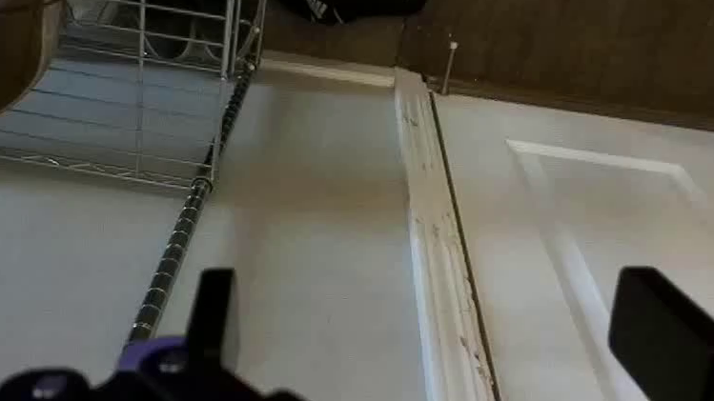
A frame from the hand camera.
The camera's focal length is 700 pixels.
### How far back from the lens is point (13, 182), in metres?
approximately 0.808 metres

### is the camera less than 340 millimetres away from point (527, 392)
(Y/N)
N

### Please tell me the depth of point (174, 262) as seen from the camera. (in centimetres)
approximately 70.5 centimetres

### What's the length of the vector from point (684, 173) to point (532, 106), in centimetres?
approximately 28.7 centimetres

